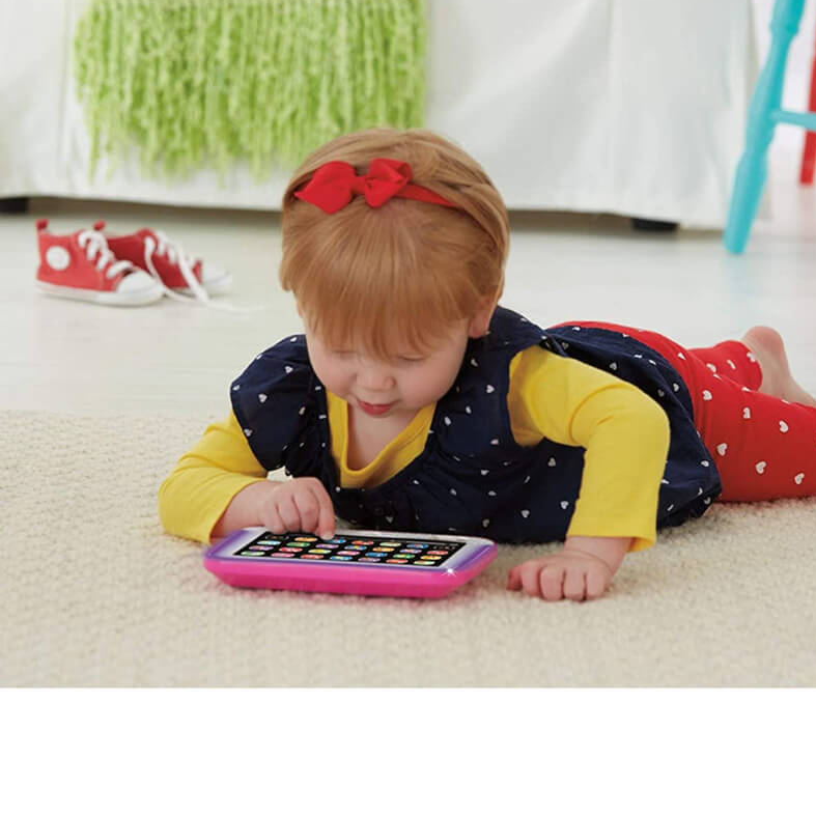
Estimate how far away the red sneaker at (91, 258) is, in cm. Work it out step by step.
Opposite edges: (35, 276), (165, 291)
Actual span across the view ~ 13.2 cm
Apparent span = sqrt((165 - 35)**2 + (291 - 276)**2) = 131 px
Focal length ~ 3180 px
Distance from the camera = focal length * actual span / apparent span = 3180 * 13.2 / 131 = 320.4 cm
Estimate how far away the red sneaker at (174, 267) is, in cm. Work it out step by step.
Opposite edges: (119, 234), (217, 296)
Actual span across the view ~ 11.9 cm
Apparent span = sqrt((217 - 119)**2 + (296 - 234)**2) = 116 px
Distance from the camera = focal length * actual span / apparent span = 3180 * 11.9 / 116 = 326.2 cm
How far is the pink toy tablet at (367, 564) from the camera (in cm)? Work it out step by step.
Opposite edges: (204, 553), (481, 572)
Actual span across the view ~ 18.7 cm
Apparent span = sqrt((481 - 204)**2 + (572 - 553)**2) = 278 px
Distance from the camera = focal length * actual span / apparent span = 3180 * 18.7 / 278 = 213.9 cm
